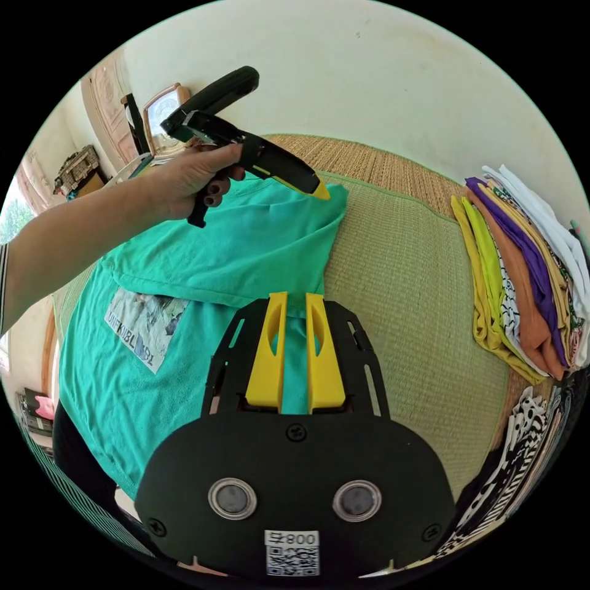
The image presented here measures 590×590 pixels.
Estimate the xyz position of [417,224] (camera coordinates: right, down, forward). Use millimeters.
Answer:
(211, -134, 242)

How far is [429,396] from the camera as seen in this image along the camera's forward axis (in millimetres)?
155

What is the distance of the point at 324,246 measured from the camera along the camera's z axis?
22.3 centimetres

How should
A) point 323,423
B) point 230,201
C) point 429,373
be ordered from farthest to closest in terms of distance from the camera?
point 230,201 → point 429,373 → point 323,423

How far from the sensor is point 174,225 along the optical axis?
0.260m

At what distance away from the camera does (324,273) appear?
21.7 cm

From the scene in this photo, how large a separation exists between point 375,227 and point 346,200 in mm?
68

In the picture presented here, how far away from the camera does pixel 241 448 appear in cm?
3.9

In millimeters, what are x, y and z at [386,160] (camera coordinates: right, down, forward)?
(244, -381, 338)

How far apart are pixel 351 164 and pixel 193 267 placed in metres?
0.408

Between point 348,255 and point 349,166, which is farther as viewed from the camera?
point 349,166

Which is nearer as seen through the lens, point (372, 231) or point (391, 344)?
point (391, 344)

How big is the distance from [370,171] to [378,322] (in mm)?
352

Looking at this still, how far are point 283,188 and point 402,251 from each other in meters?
0.223

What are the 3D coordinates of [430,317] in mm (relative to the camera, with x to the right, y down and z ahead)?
(176, 23, 187)

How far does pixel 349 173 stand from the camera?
30.8 centimetres

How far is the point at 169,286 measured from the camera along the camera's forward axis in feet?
0.728

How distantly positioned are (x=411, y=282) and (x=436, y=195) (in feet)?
0.964

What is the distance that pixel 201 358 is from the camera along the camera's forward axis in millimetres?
190

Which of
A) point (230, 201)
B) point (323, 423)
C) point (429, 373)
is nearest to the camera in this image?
point (323, 423)

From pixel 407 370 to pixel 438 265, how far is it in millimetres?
171

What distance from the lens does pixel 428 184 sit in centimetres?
30.0

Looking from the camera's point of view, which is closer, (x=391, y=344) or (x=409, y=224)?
(x=391, y=344)
